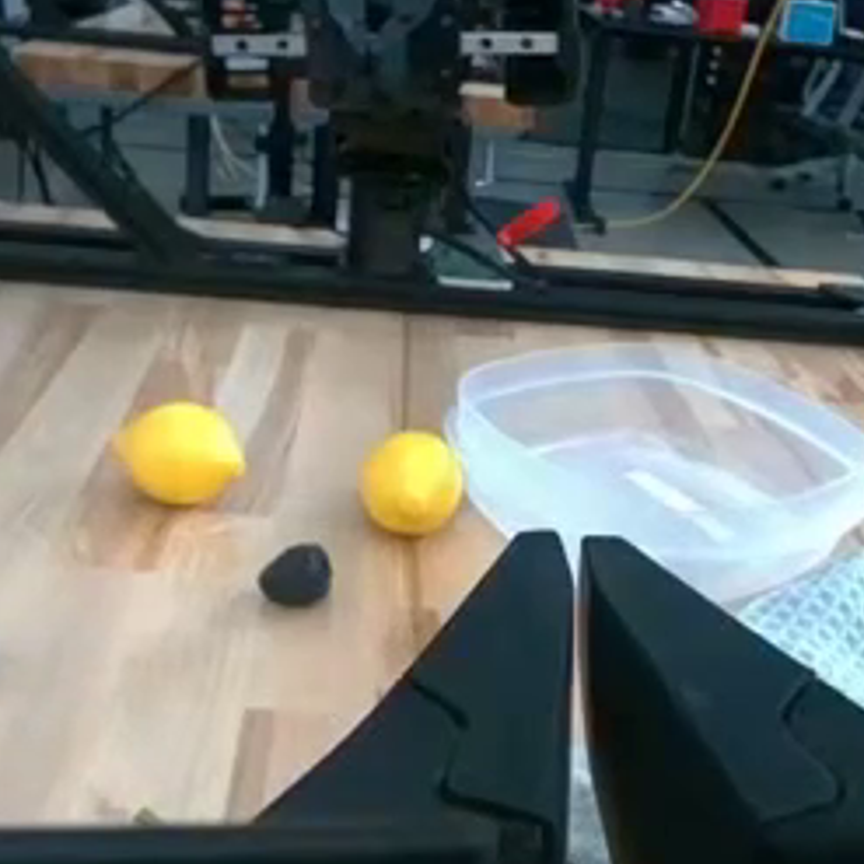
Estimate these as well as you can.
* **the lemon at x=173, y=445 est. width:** 4 cm.
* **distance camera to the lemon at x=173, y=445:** 47 cm.
